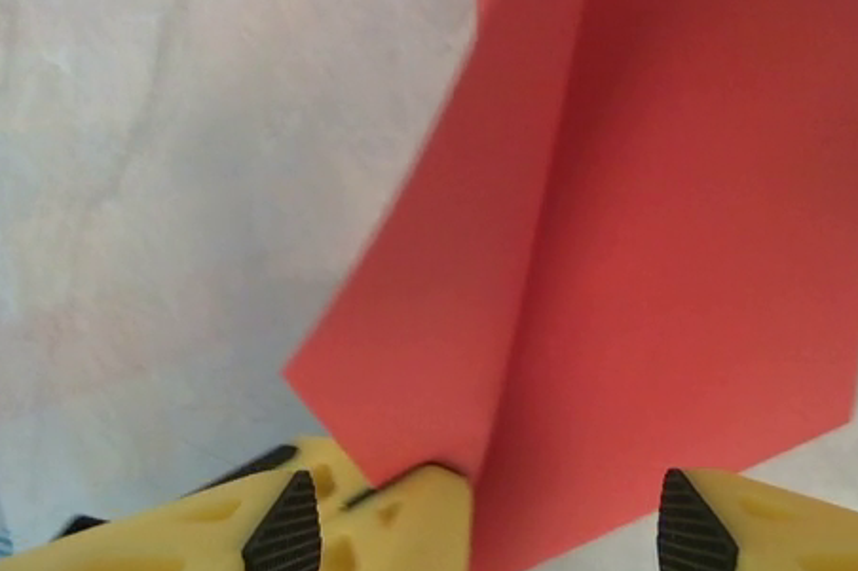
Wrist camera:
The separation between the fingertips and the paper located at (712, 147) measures 9 centimeters.
